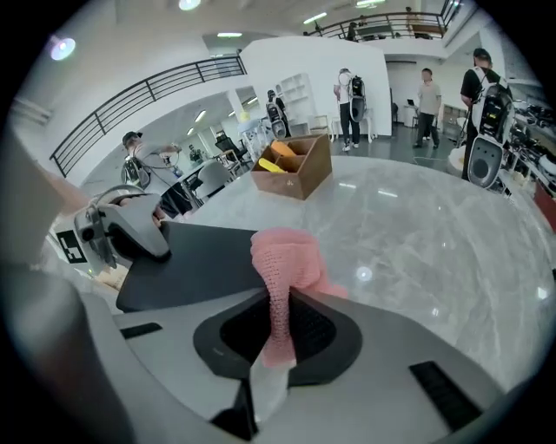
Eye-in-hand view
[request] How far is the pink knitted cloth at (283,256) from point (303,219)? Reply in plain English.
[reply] It comes to 0.175 m.
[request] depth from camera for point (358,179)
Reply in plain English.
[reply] The depth is 0.305 m.
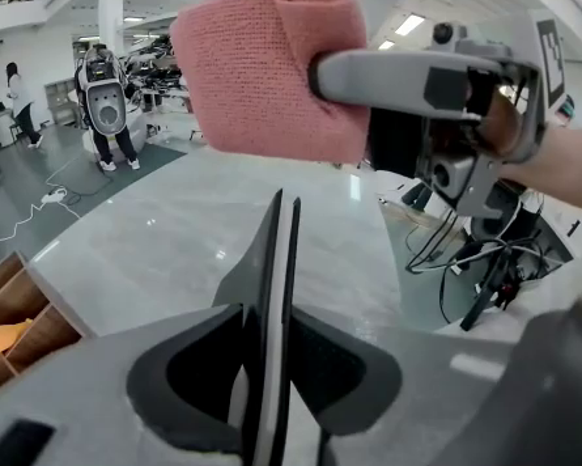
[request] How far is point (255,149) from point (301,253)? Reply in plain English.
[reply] It comes to 0.331 m.
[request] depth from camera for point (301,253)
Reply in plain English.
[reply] The depth is 0.415 m.
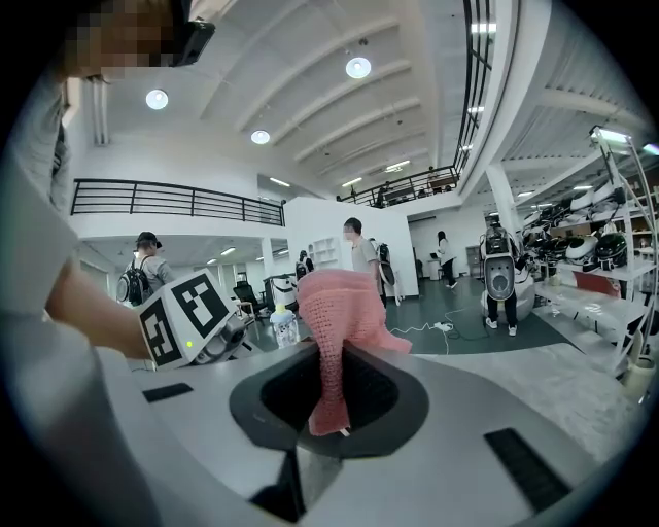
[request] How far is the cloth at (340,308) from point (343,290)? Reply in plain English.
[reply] It comes to 0.012 m.
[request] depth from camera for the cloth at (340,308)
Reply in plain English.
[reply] The depth is 0.101 m.
